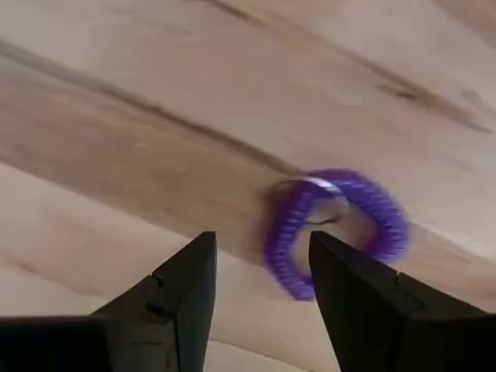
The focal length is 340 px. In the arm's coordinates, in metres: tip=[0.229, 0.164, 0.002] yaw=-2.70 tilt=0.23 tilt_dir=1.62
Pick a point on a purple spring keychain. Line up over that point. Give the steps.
Purple spring keychain: pixel (328, 184)
Going straight down, the gripper lands at: (268, 220)
Error right in the picture ≈ 0.018 m
Error up in the picture ≈ 0.017 m
Picture right, in the arm's axes = (cos(yaw), sin(yaw)) = (cos(-2.70), sin(-2.70)) = (-0.904, -0.427)
Picture up, in the arm's axes = (-sin(yaw), cos(yaw)) = (0.427, -0.904)
Move = error right × picture right + error up × picture up = 0.018 × (-0.904, -0.427) + 0.017 × (0.427, -0.904) = (-0.009, -0.023) m
New position = tip + move = (0.229, 0.164) + (-0.009, -0.023) = (0.220, 0.141) m
Distance to move = √((-0.009)² + (-0.023)²) = 0.025 m
Lined up before the move (within 0.02 m)? 0.025 ≥ 0.02, so no
